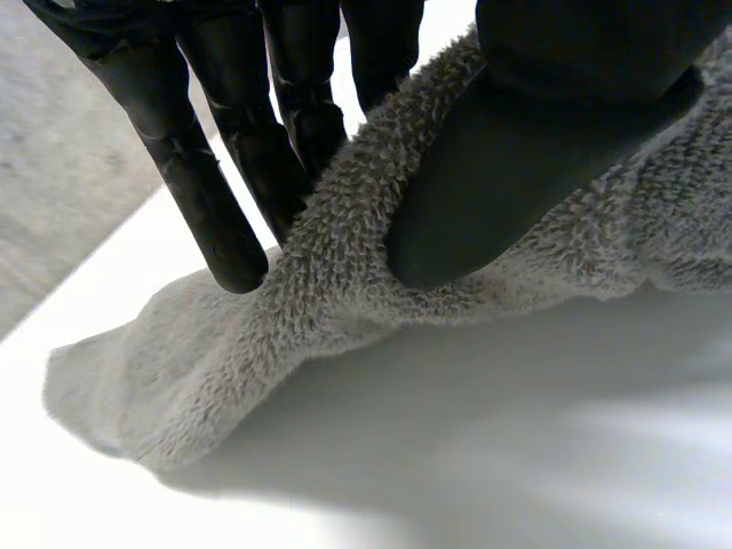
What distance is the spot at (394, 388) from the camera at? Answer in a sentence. The spot at (394, 388) appears at a camera distance of 13.2 inches.
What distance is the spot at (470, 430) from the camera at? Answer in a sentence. The spot at (470, 430) appears at a camera distance of 11.6 inches.
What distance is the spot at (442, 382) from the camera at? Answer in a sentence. The spot at (442, 382) appears at a camera distance of 12.9 inches.
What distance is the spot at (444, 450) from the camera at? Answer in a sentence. The spot at (444, 450) appears at a camera distance of 11.5 inches.
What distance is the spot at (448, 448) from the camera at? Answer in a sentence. The spot at (448, 448) appears at a camera distance of 11.5 inches.
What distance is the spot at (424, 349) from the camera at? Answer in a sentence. The spot at (424, 349) appears at a camera distance of 13.8 inches.
